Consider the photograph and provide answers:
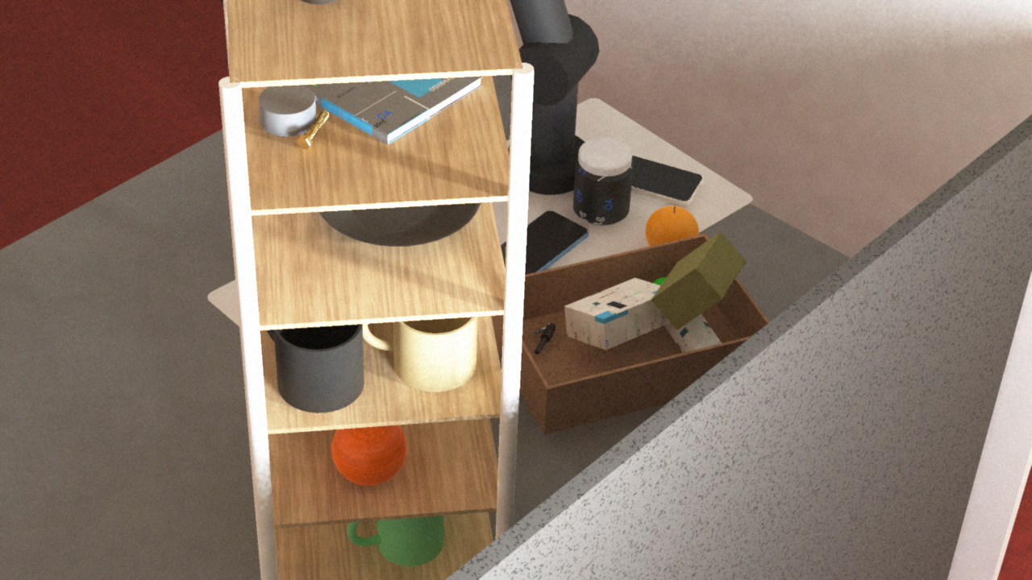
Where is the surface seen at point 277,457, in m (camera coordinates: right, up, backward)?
(-0.253, -0.178, -2.011)

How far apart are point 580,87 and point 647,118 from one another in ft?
0.457

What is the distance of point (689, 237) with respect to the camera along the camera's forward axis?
2.469m

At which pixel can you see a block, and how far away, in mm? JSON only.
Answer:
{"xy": [699, 280], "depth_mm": 2248}

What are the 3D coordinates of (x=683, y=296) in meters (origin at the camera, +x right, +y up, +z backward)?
(0.200, -0.008, -2.266)

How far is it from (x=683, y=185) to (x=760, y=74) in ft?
0.800

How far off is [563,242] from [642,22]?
1.645 ft

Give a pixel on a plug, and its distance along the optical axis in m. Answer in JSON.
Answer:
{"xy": [546, 337], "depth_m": 2.356}

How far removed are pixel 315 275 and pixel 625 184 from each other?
30.93 inches

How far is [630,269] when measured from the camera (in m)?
2.413

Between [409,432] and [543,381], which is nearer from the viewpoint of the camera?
[409,432]

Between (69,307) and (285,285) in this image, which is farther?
(69,307)

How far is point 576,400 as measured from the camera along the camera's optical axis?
2.232 m

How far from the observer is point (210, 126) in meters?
4.085

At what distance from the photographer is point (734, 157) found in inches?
112.60

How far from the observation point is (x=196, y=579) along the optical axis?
2064 millimetres

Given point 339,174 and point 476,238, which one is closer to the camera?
point 339,174

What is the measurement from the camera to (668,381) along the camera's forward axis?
7.452 feet

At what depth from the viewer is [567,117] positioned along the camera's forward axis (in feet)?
8.362
